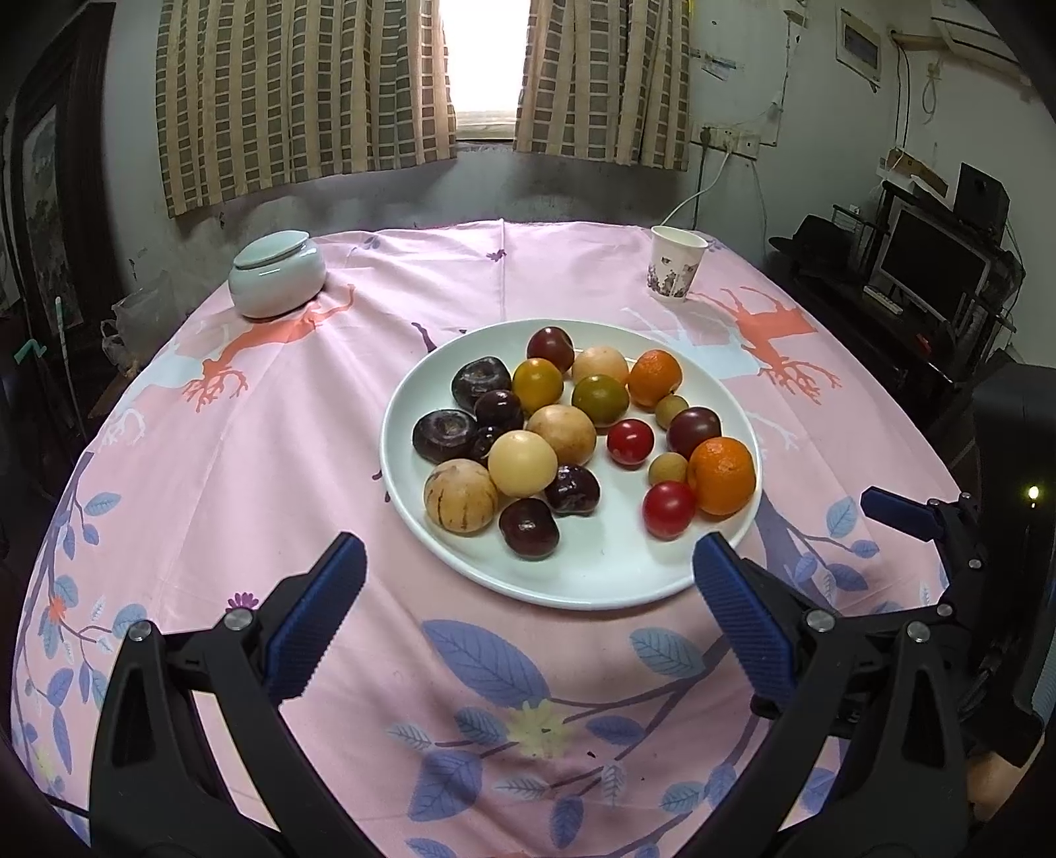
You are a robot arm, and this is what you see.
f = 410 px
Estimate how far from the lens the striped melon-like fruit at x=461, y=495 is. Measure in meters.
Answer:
0.209 m
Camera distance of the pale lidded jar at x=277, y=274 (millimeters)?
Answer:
401 mm
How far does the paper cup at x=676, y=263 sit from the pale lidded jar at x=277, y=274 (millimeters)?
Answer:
479 mm
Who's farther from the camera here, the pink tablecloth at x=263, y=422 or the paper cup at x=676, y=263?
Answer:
the paper cup
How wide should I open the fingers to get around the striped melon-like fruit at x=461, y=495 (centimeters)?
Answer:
4.0 cm
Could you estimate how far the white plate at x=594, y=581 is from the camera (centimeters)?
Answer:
20.4 cm
